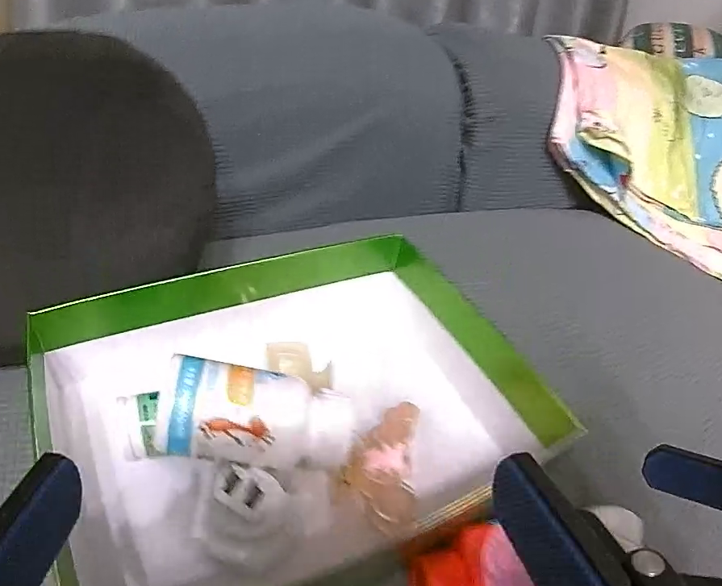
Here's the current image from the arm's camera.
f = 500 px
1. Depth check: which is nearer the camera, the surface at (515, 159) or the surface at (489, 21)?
the surface at (515, 159)
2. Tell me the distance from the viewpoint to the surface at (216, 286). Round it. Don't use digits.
twenty-nine centimetres
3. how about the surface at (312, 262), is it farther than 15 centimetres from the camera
yes
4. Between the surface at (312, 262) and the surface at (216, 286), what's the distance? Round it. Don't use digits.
six centimetres
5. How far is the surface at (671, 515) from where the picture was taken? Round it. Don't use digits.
twenty-seven centimetres
